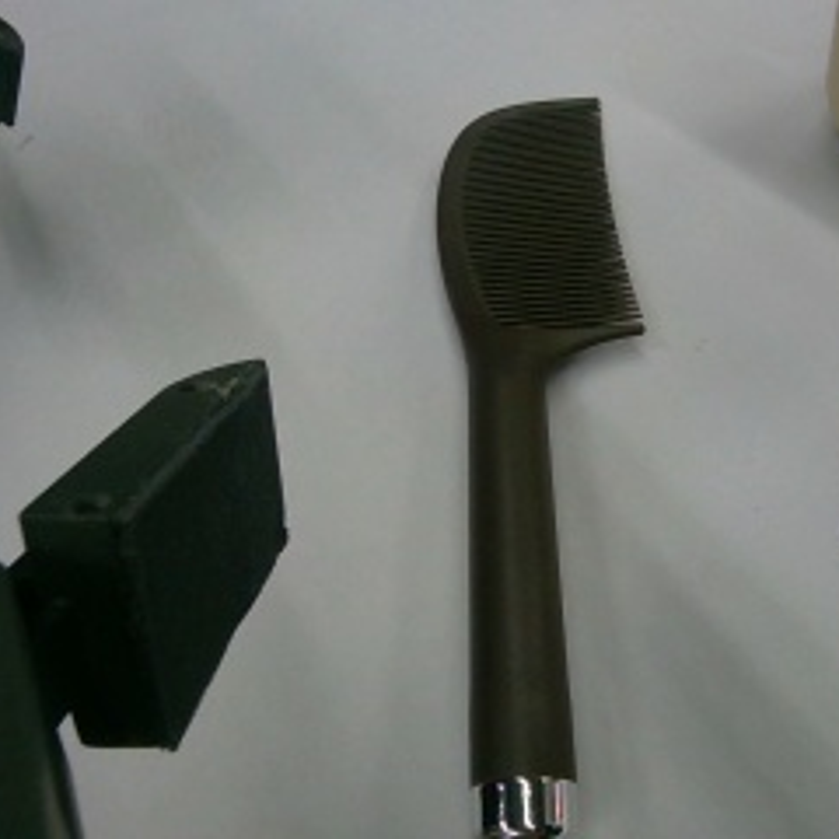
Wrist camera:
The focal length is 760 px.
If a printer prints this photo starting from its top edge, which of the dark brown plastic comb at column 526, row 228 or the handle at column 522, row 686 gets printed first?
The dark brown plastic comb.
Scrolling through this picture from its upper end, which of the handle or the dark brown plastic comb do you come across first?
The dark brown plastic comb.
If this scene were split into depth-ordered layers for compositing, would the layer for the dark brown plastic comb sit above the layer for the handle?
No.
